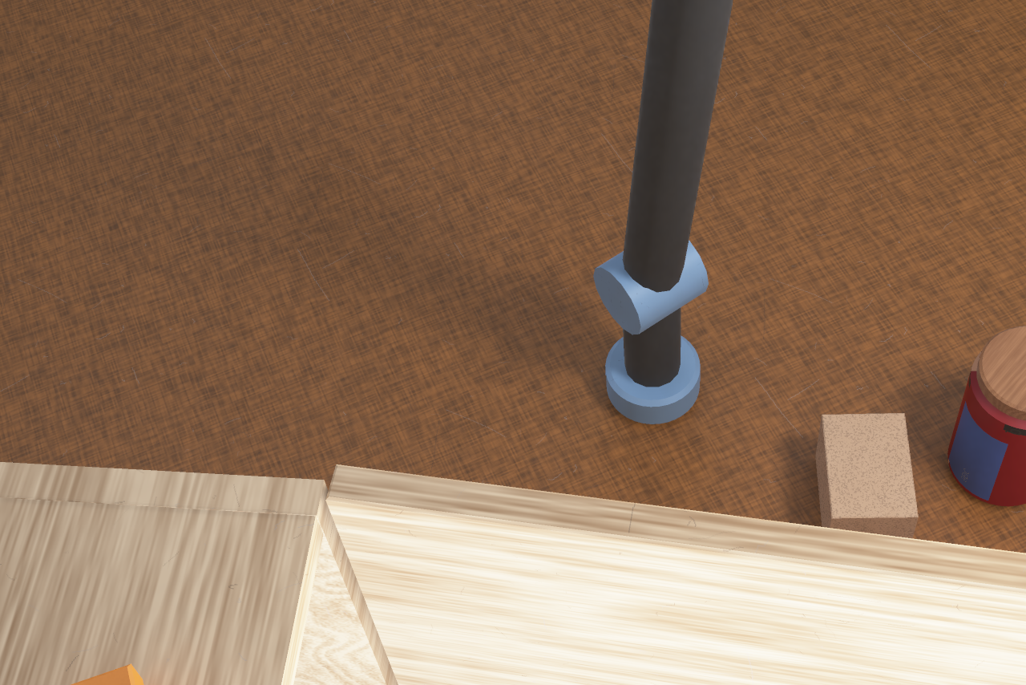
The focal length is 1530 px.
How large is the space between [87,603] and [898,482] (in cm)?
76.8

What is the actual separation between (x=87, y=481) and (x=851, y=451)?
29.51 inches

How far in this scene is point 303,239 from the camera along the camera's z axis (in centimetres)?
140.7

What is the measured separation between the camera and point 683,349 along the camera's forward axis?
1.260 meters

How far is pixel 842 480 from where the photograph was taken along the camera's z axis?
3.754 ft

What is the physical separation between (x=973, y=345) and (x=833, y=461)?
0.209m

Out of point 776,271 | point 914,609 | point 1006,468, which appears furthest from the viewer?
point 776,271

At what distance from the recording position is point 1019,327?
111.9cm

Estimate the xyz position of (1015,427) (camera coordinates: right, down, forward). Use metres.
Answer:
(0.360, 0.061, 1.095)

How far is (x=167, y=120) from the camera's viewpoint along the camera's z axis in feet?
4.945

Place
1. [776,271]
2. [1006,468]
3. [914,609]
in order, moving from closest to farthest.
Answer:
[914,609] < [1006,468] < [776,271]

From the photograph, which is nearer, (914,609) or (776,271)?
(914,609)

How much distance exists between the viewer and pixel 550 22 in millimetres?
1537

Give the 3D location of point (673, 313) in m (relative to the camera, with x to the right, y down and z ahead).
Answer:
(0.123, -0.022, 1.169)

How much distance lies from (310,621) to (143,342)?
81.6 cm

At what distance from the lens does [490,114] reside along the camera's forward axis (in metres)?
1.474

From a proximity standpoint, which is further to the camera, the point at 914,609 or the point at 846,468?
the point at 846,468

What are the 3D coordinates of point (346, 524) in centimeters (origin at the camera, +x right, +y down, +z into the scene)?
(-5.8, 6.3, 52.9)

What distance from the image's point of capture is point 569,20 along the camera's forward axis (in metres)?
1.537

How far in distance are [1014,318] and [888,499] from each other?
25.4 cm

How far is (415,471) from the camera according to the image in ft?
4.125

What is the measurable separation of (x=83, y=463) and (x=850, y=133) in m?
0.750

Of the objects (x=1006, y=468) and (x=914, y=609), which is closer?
(x=914, y=609)
